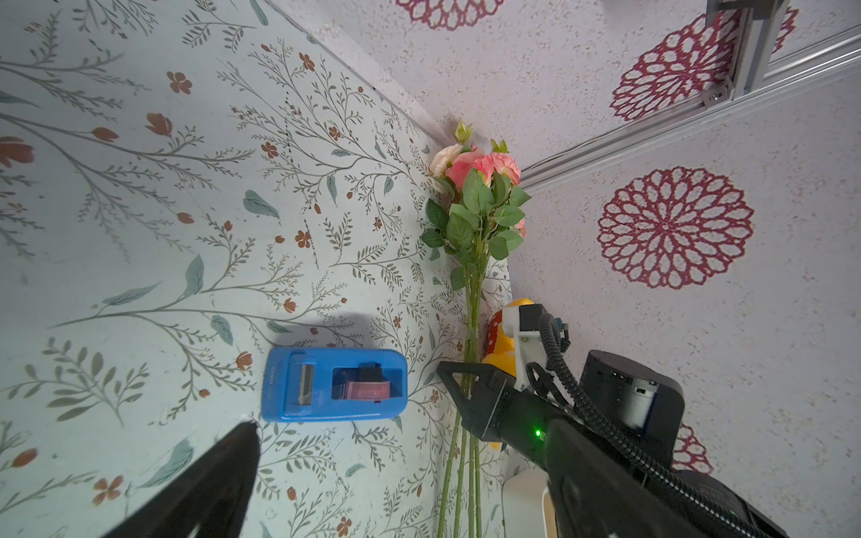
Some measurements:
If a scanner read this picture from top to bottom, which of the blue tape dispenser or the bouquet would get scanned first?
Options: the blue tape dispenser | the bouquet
the bouquet
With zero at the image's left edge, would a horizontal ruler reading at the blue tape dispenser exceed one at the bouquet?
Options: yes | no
no
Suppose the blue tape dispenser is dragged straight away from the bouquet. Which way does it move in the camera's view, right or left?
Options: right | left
left
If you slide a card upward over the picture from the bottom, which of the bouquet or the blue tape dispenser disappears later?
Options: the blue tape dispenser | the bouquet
the bouquet
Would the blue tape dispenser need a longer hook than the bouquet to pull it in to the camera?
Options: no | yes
no
